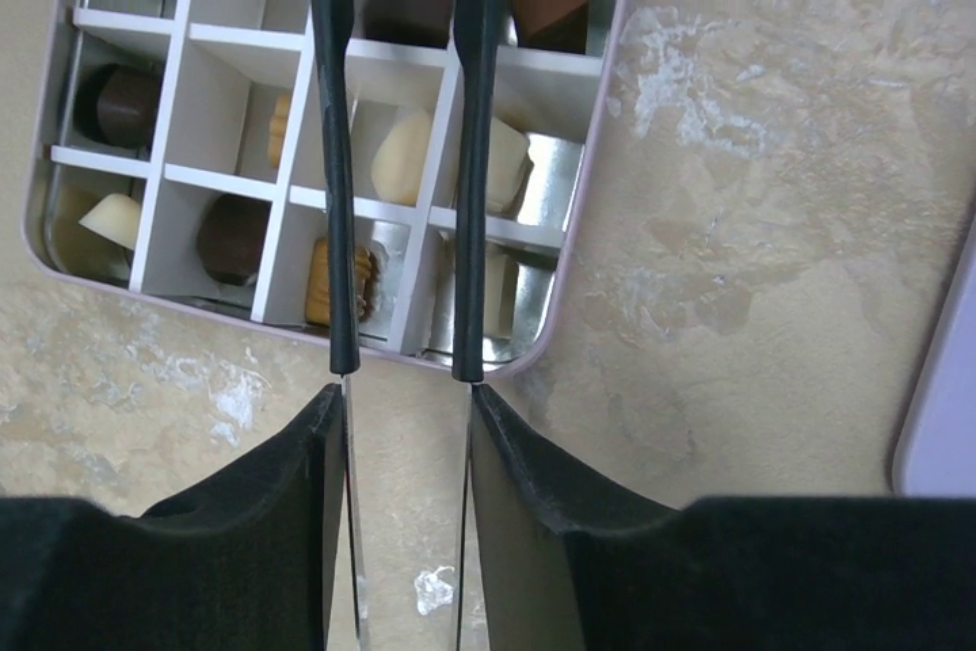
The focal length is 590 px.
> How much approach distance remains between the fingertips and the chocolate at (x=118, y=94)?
That'd be 11.9 centimetres.
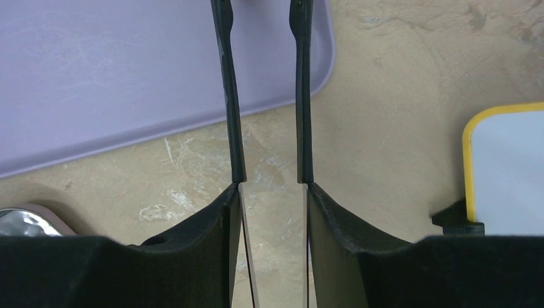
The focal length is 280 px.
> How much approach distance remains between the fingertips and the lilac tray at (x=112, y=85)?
That'd be 7.3 centimetres.
